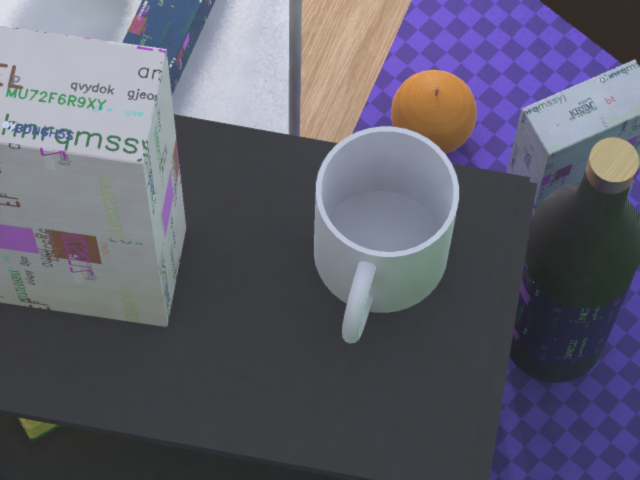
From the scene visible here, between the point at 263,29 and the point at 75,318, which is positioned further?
the point at 263,29

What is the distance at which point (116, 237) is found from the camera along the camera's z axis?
1069 mm

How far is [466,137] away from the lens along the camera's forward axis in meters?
1.534

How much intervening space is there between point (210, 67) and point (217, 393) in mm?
470

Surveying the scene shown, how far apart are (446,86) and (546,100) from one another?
0.484 ft

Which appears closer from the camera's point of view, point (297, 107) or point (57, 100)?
point (57, 100)

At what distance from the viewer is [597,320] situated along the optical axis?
138.1 centimetres

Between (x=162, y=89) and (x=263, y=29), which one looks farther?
(x=263, y=29)

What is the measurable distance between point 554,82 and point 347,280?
0.485 metres

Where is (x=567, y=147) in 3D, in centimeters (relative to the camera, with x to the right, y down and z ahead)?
(16.7, -6.3, 137.5)

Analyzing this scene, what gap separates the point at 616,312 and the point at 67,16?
0.503 metres

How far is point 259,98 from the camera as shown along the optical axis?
1571 mm

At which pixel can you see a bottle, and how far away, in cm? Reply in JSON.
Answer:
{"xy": [578, 268], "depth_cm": 131.1}

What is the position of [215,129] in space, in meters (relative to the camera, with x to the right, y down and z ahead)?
(-0.064, -0.067, 1.235)

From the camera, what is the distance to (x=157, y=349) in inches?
46.38

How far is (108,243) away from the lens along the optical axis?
1.079m

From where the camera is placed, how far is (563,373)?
147.4 centimetres

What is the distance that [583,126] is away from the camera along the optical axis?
4.528 ft
